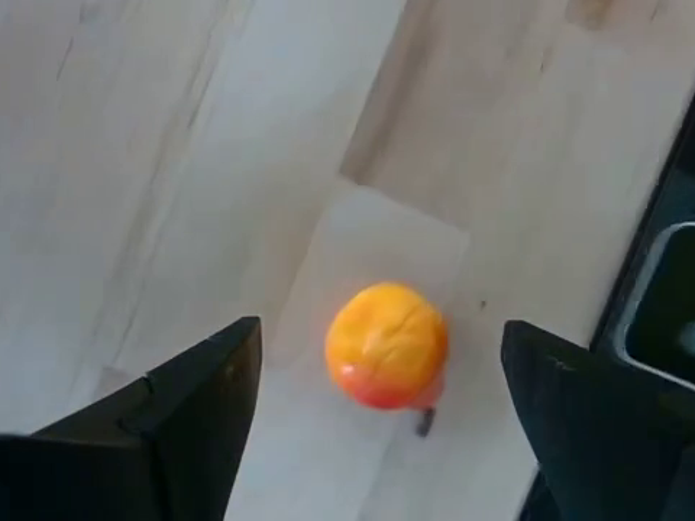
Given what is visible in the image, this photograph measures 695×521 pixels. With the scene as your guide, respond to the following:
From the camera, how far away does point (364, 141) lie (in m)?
0.130

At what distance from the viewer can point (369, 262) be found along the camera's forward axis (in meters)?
0.133

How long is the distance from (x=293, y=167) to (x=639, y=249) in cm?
11.0

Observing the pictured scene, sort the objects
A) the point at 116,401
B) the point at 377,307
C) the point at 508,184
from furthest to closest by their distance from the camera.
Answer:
1. the point at 508,184
2. the point at 377,307
3. the point at 116,401

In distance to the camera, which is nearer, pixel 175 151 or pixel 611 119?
pixel 175 151

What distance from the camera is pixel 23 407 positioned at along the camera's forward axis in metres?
0.118

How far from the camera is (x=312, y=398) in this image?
13.4cm

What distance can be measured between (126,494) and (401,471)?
0.105 m

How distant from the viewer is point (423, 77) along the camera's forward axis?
0.431 feet

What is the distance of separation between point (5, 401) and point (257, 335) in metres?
0.073

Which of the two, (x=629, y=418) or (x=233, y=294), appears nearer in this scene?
(x=629, y=418)

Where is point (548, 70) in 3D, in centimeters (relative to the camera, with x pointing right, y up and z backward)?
(5.9, 5.6, -13.9)

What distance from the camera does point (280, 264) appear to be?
5.05 inches

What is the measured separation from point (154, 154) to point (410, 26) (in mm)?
77

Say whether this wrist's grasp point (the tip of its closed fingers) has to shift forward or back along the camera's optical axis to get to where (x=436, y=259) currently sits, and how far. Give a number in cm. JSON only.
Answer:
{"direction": "forward", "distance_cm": 2.8}

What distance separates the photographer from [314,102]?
4.97 inches

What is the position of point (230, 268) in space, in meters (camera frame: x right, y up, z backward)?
(-0.032, -0.002, -0.126)

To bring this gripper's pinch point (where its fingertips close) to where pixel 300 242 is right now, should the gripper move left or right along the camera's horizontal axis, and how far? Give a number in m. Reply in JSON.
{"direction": "left", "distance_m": 0.021}

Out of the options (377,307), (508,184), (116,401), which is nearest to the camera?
(116,401)

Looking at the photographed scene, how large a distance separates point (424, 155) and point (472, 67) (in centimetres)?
2.9

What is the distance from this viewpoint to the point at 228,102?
122 millimetres

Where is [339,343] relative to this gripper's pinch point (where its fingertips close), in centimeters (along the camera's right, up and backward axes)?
(-1.0, -0.1, -0.6)

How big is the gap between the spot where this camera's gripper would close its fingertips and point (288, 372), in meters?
0.035

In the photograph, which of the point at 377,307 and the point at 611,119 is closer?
the point at 377,307

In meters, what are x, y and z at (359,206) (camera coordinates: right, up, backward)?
(0.003, 0.015, -0.131)

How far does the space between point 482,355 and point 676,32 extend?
0.382 ft

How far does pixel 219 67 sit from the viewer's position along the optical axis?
120 millimetres
